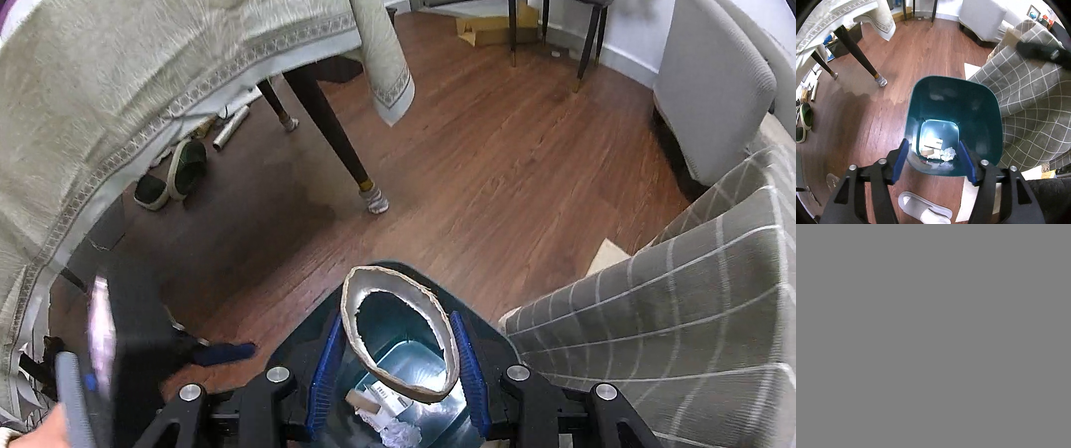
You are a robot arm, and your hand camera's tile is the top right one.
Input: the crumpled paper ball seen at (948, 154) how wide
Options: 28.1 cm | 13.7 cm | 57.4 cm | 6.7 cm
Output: 6.7 cm
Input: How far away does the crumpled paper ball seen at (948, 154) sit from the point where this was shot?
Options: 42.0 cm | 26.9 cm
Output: 42.0 cm
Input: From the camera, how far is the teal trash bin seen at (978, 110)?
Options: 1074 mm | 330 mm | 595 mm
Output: 330 mm
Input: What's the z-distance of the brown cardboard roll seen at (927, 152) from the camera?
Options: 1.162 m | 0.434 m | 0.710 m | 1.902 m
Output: 0.434 m
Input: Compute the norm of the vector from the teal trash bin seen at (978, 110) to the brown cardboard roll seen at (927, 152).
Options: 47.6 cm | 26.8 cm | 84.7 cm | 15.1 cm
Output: 26.8 cm
